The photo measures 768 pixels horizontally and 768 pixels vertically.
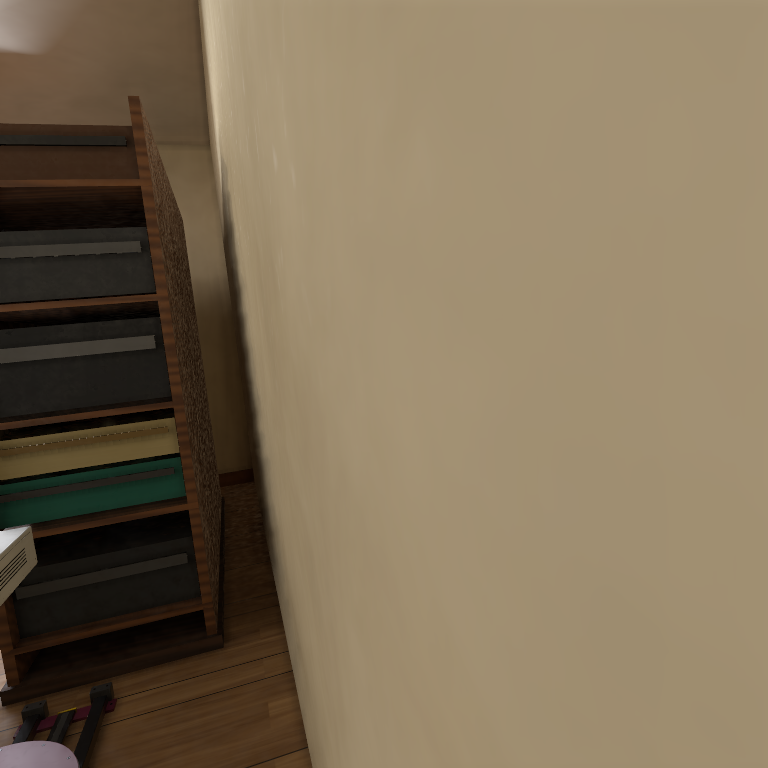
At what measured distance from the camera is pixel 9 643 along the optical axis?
191.9 cm

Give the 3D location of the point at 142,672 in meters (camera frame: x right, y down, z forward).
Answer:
(-0.978, 1.169, 2.031)

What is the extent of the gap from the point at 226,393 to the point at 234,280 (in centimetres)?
203.7

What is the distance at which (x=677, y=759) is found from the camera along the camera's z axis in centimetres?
11.1

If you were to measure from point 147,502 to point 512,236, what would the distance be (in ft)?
7.431

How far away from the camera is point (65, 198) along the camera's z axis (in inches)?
78.68

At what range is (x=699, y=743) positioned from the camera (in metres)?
0.104

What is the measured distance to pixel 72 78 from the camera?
3.097 metres

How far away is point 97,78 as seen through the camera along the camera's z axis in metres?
3.125

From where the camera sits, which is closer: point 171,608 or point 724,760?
point 724,760

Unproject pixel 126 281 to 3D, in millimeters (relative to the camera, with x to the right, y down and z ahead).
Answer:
(-1031, -410, 2007)

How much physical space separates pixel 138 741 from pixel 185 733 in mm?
153

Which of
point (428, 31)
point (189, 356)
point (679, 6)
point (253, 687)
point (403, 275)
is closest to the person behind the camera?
point (679, 6)

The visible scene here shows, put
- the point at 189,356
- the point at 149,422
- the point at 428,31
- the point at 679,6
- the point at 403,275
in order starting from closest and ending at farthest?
the point at 679,6
the point at 428,31
the point at 403,275
the point at 149,422
the point at 189,356

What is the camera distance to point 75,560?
2028 mm

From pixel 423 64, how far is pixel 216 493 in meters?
3.559

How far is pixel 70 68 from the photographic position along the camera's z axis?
2.988 meters

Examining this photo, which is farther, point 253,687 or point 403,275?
point 253,687

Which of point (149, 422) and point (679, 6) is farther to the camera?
point (149, 422)

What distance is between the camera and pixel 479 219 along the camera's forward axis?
0.162m

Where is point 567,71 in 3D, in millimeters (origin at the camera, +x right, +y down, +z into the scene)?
(42, -72, 116)

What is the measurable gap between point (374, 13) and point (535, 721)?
0.963 feet

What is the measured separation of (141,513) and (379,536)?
78.23 inches
